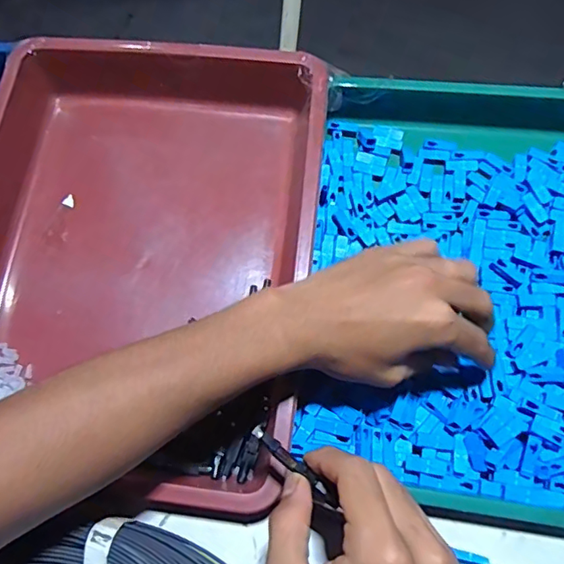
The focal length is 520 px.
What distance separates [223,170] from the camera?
45.3 centimetres

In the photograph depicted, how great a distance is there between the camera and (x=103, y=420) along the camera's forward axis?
0.794ft

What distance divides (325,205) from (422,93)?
121 mm

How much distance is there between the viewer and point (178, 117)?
1.538 feet

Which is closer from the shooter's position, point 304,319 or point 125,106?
point 304,319

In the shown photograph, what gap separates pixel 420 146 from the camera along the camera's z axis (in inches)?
17.74

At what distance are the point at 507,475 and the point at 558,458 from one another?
3.6cm

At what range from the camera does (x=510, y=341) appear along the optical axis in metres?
0.389

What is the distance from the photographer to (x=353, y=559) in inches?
8.93

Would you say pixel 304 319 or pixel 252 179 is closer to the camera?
pixel 304 319

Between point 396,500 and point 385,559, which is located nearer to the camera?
point 385,559

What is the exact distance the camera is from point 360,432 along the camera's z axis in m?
0.362

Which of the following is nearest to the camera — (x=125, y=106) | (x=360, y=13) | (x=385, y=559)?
(x=385, y=559)

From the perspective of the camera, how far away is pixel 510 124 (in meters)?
0.462

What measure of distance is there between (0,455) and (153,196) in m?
0.264

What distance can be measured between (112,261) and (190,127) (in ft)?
0.463

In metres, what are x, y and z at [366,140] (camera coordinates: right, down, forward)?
(0.067, -0.116, 0.448)

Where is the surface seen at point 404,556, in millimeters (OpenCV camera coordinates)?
(51, 115, 220)

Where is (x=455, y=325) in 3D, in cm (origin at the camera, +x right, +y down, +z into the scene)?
(9.6, 2.5, 30.6)

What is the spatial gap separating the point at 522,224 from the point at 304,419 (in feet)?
0.739

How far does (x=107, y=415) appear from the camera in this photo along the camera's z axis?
24.4 centimetres

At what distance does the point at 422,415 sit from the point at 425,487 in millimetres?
51

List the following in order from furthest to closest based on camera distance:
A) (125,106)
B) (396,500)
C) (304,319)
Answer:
1. (125,106)
2. (304,319)
3. (396,500)
